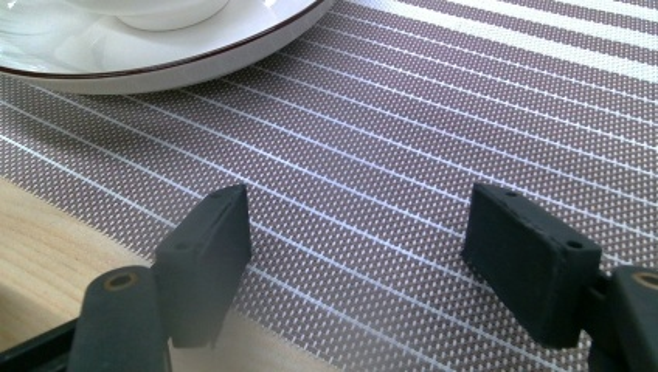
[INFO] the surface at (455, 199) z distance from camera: 12 cm
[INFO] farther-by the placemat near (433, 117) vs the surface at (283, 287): 3 cm
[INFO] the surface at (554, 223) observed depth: 7 cm
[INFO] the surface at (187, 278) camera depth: 6 cm
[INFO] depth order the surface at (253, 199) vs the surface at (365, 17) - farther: the surface at (365, 17)
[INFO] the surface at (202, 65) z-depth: 11 cm
